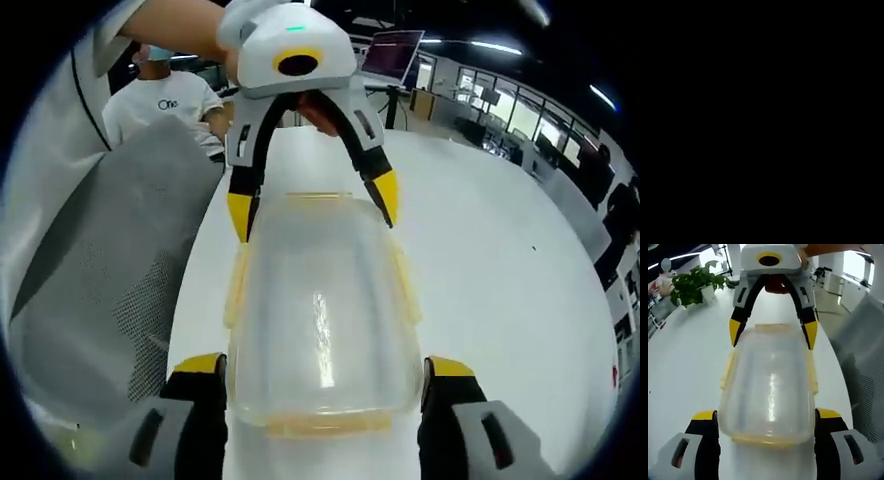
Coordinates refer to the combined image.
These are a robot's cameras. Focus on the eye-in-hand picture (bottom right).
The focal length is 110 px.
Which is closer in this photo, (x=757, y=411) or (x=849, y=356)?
(x=757, y=411)

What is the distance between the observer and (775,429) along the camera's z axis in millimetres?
139

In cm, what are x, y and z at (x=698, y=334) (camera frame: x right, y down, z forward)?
(-24.6, -10.1, 32.5)

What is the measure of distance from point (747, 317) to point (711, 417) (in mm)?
151

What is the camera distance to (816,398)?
171mm

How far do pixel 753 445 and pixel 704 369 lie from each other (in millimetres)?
206

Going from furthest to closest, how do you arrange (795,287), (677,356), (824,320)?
1. (824,320)
2. (677,356)
3. (795,287)

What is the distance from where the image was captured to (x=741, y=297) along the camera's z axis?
142 millimetres

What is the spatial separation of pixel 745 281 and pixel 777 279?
0.05 meters

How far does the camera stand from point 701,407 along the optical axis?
0.18m

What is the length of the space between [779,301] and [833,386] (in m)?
0.38

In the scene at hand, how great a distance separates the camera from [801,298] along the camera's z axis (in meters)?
0.13

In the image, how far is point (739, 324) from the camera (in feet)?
0.52

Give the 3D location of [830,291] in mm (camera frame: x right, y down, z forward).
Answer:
(2053, -2241, 2350)

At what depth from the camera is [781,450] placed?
14.7cm

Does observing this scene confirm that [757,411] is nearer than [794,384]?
Yes

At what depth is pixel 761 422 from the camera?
0.483 ft
